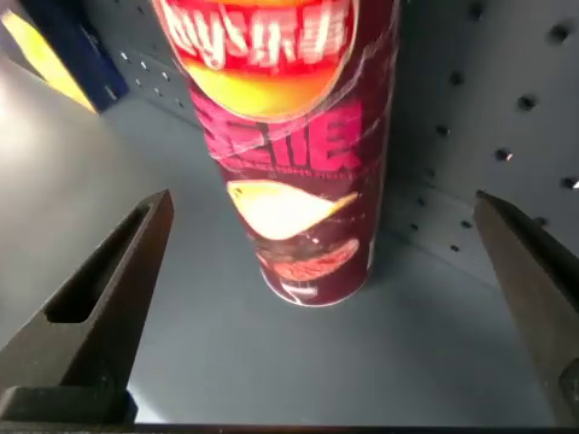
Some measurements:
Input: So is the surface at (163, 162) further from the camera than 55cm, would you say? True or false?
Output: False
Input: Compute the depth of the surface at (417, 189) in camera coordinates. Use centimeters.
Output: Depth: 19.3cm.
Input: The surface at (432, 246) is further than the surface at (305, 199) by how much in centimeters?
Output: About 7.8cm.
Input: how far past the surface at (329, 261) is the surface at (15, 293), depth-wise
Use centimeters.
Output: Something like 7.5cm.
